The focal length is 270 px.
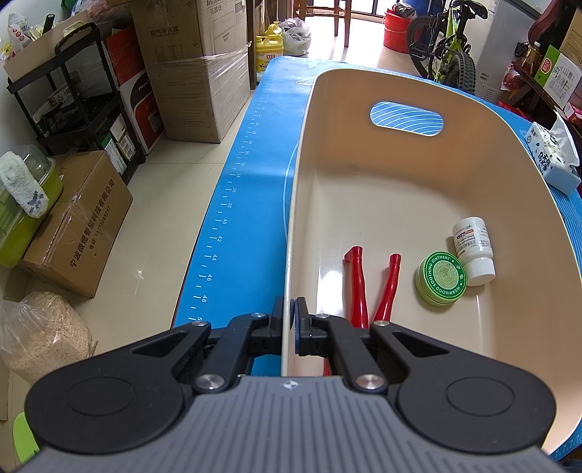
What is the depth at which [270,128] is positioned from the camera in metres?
0.331

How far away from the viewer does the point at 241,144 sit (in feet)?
1.034

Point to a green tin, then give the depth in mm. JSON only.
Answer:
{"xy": [440, 278], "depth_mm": 208}

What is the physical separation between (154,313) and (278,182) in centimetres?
56.4

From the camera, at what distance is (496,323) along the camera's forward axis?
18.9 centimetres

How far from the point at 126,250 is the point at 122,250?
0.059 feet

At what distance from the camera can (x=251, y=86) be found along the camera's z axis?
45.73 inches

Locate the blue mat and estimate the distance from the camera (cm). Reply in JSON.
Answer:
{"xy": [232, 189], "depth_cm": 27.8}

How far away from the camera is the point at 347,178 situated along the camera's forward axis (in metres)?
0.280

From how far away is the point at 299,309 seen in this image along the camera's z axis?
113 mm

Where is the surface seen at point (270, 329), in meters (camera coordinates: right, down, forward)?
(-0.008, 0.034, 0.096)

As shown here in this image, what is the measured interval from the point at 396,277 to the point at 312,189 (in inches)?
4.56

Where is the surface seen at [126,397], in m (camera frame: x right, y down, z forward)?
(-0.039, 0.037, 0.047)

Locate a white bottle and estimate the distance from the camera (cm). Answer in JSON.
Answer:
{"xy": [473, 249], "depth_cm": 20.8}

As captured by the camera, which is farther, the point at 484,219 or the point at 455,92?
the point at 484,219

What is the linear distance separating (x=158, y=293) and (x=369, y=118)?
671mm

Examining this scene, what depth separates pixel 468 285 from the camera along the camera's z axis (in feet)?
0.710

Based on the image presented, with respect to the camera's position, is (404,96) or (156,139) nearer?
(404,96)

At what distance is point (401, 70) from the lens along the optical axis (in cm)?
144.2
